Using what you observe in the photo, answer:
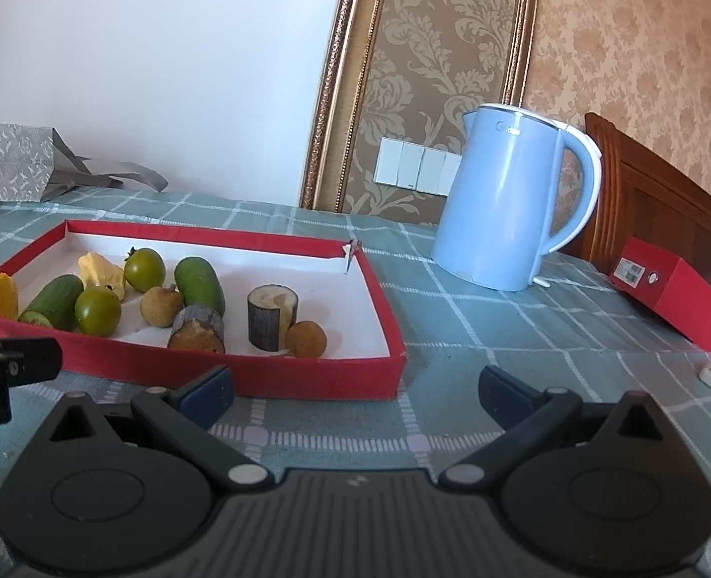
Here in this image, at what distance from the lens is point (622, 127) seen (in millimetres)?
760

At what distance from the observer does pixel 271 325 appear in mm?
236

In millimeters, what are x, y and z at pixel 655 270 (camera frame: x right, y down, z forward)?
(482, -26, 452)

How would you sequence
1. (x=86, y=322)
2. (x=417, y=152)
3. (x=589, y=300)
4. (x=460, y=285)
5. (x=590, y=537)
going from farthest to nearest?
(x=417, y=152) → (x=589, y=300) → (x=460, y=285) → (x=86, y=322) → (x=590, y=537)

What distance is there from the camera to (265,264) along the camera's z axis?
35.7cm

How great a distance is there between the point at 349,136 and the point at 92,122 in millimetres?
594

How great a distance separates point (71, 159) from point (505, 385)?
664mm

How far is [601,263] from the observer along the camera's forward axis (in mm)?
738

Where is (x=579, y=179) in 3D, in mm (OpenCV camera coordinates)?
(569, -275, 790)

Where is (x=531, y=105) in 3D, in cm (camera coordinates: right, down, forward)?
(41.0, -42.3, 71.4)

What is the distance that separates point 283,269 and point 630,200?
893mm

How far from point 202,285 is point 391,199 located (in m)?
0.527

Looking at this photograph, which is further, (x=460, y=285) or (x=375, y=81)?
(x=375, y=81)

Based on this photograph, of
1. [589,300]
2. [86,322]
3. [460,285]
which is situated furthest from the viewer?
[589,300]

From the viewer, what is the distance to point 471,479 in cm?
5.7

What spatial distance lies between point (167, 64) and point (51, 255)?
56.5 centimetres

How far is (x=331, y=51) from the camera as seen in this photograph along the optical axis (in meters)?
0.570

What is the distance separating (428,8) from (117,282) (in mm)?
704

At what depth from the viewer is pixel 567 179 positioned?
0.785m

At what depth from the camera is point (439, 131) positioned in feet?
2.203

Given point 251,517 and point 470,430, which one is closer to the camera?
point 251,517

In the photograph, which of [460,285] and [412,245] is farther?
[412,245]

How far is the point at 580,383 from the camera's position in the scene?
279 mm
